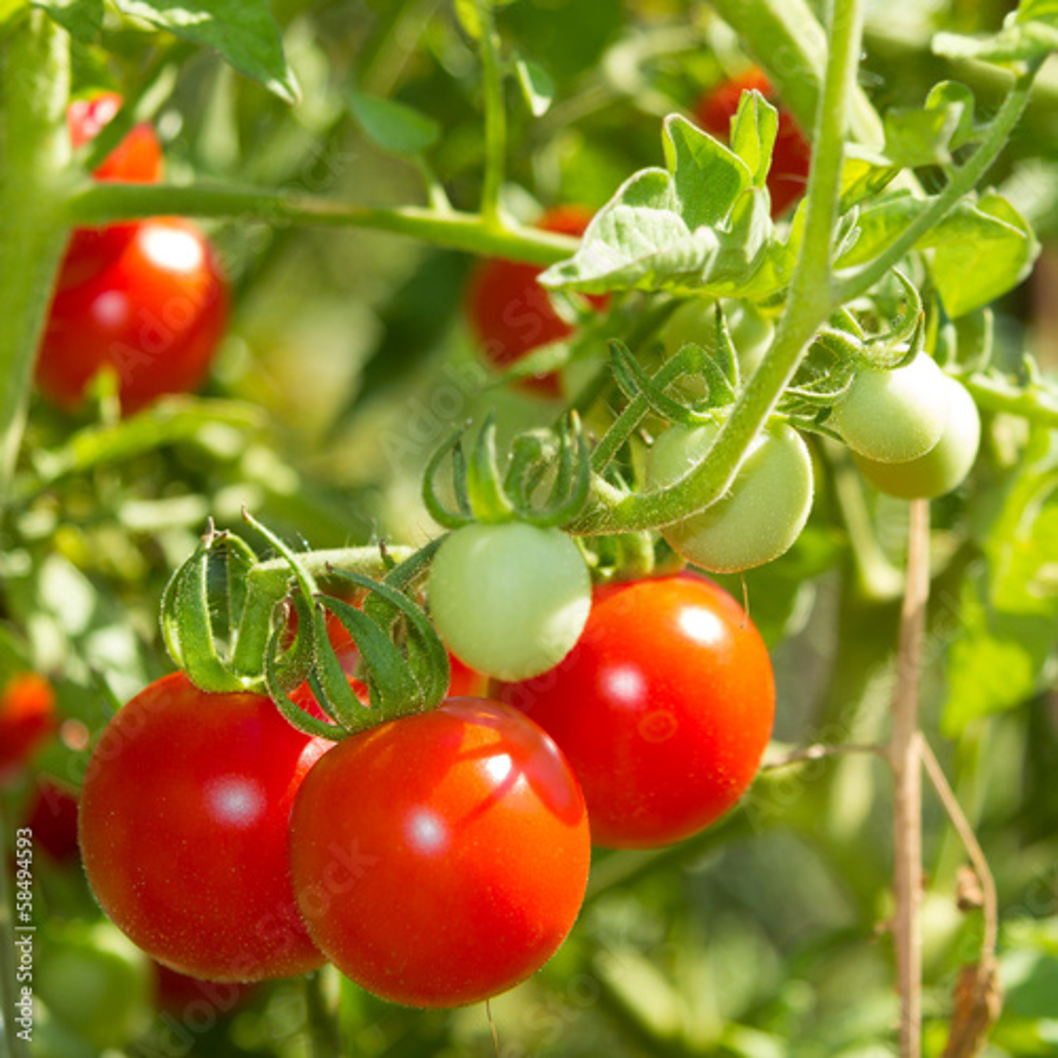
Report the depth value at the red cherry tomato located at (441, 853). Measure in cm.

21.7 cm

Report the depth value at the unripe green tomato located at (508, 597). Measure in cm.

20.6 cm

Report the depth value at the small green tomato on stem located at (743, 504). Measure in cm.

21.9 cm

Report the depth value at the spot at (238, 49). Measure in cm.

24.5 cm

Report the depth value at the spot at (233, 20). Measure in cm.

24.6 cm

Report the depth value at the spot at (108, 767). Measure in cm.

23.6 cm

